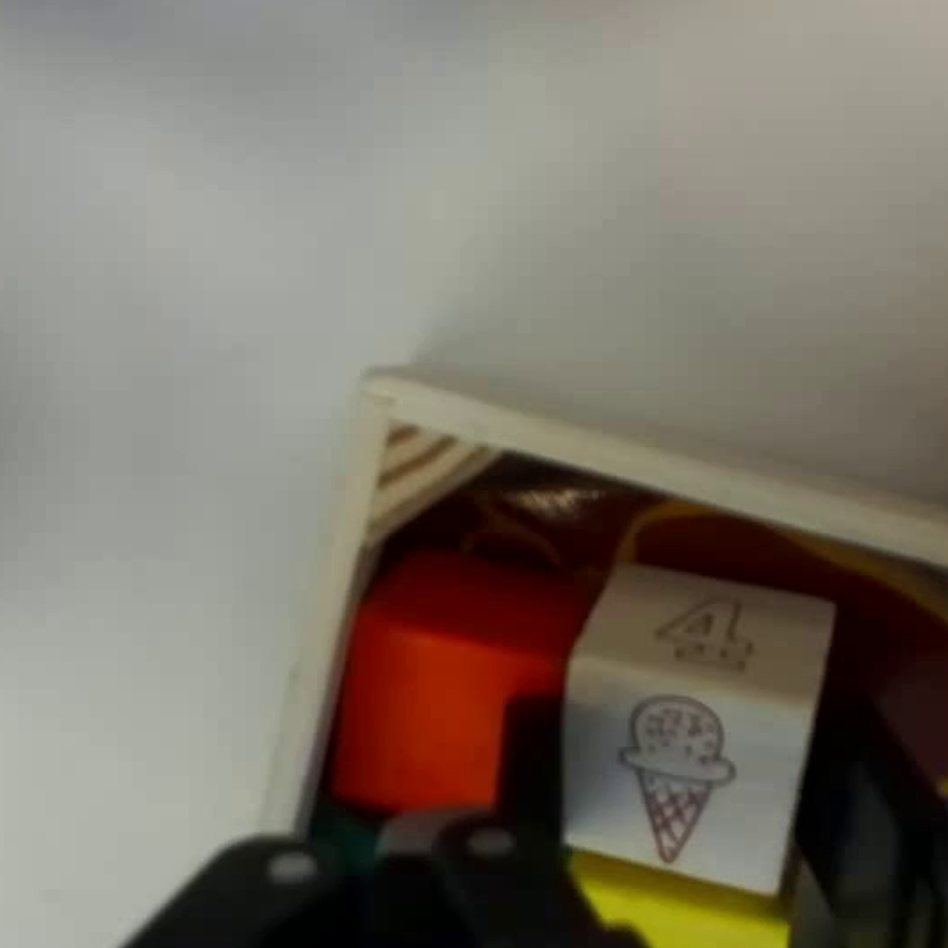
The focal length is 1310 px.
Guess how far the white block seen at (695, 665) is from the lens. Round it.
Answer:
0.16 metres, roughly.
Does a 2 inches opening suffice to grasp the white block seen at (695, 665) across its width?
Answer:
Yes
